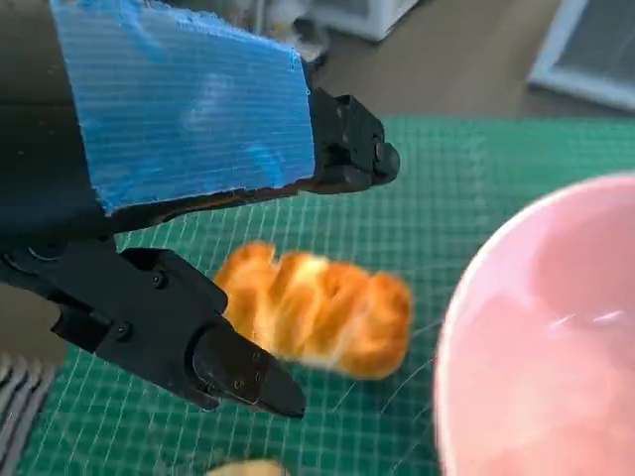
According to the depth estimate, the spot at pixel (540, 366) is 22 cm from the camera.
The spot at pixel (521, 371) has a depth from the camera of 21 cm.
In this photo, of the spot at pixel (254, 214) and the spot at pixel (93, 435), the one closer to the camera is the spot at pixel (93, 435).
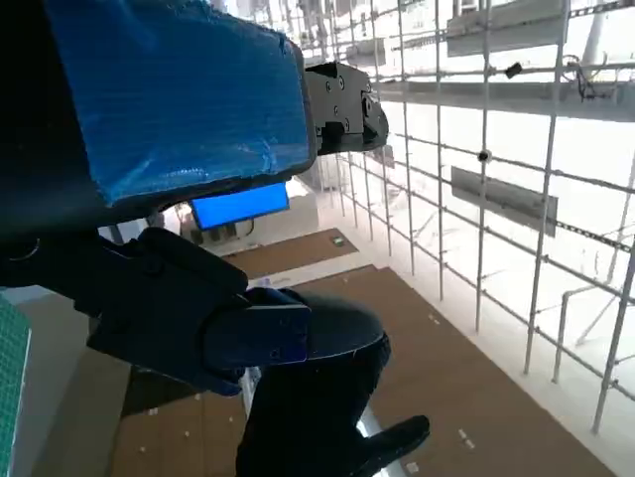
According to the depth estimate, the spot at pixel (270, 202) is 155 cm from the camera.
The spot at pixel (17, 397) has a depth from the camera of 43 cm.
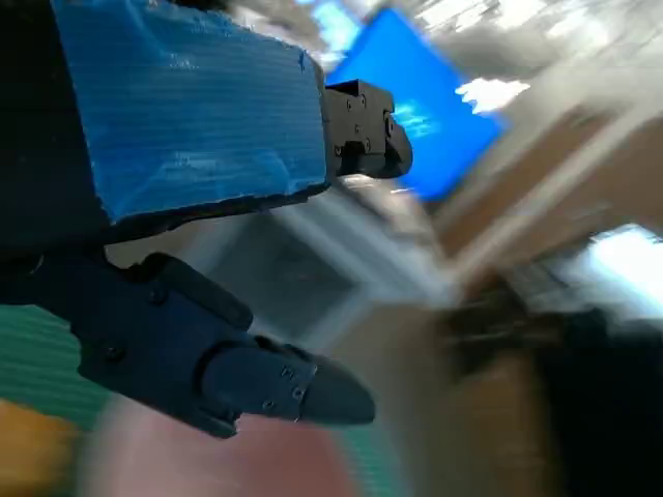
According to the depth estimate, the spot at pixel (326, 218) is 117 cm from the camera.
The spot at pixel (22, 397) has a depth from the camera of 29 cm.
